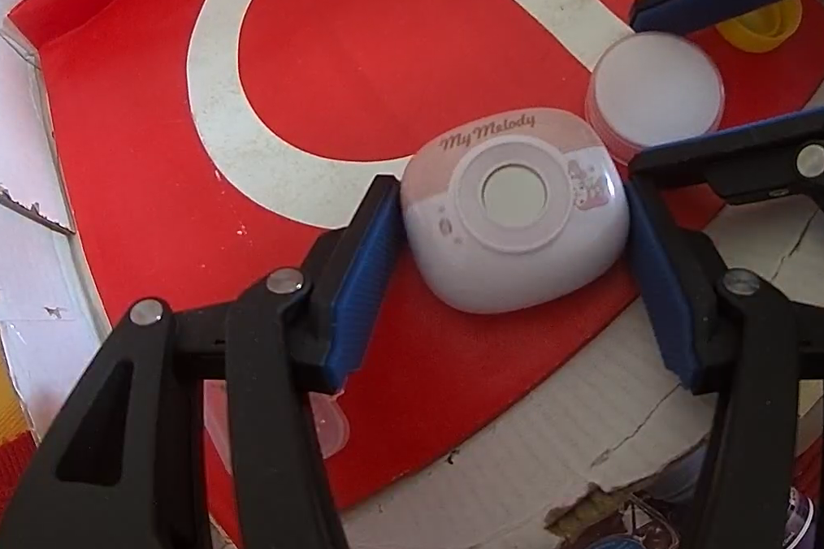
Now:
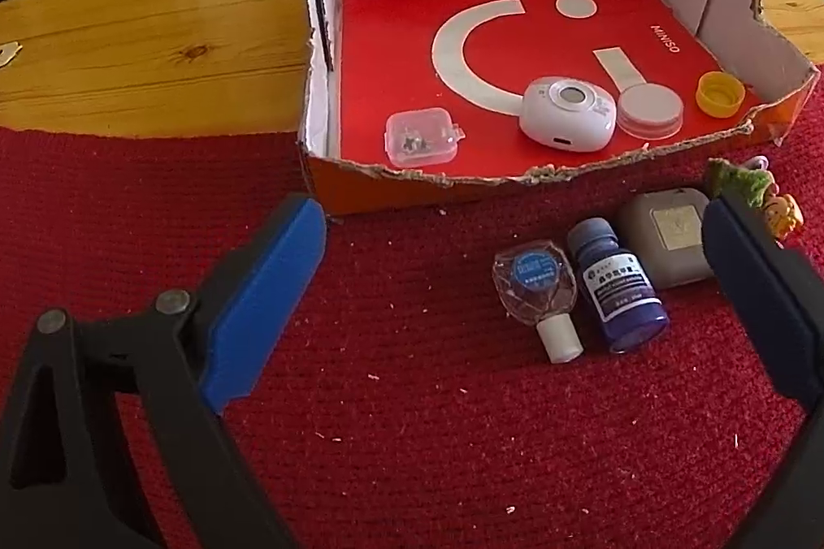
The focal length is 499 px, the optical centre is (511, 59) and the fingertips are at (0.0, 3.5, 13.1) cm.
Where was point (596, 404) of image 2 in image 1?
out of view
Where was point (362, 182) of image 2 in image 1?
out of view
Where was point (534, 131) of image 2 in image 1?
[467, 302]
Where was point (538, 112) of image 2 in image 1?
[465, 277]
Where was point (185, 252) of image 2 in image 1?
out of view
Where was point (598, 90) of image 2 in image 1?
[556, 128]
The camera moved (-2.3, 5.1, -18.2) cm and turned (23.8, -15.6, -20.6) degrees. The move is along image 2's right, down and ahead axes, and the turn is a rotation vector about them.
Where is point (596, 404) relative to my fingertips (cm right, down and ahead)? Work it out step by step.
In image 1: out of view, so can't triangulate
Depth by eye ≈ 16.2 cm
Right of the camera ≈ 3.3 cm
Down from the camera ≈ 13.7 cm
Offset = (right, down, depth) - fingertips = (3.3, 13.7, 16.2) - (0.0, 3.5, 13.1) = (3.3, 10.2, 3.1) cm
Between the fingers? no
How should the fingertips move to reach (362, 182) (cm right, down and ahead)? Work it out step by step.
In image 1: out of view, so can't triangulate
Depth by eye ≈ 20.2 cm
Right of the camera ≈ -6.4 cm
Down from the camera ≈ 5.2 cm
Offset = (right, down, depth) - fingertips = (-6.4, 5.2, 20.2) - (0.0, 3.5, 13.1) = (-6.4, 1.7, 7.1) cm
Between the fingers? no
